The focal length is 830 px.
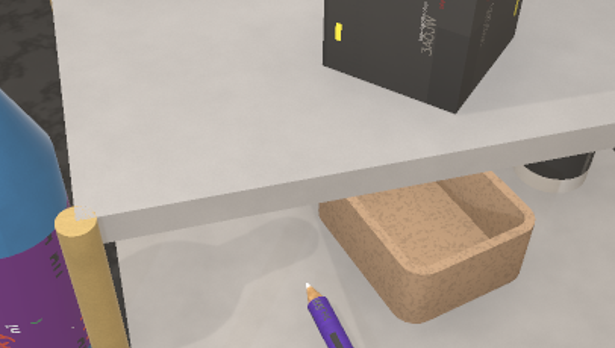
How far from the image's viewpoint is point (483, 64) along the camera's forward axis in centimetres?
36.0

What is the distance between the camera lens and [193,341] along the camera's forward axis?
0.558 metres

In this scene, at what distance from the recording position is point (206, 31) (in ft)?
1.291

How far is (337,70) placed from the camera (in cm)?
37.1

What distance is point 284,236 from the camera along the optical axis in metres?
0.628

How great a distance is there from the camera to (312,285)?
0.595 m

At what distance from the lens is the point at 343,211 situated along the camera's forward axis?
596 millimetres

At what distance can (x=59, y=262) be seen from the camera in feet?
1.521
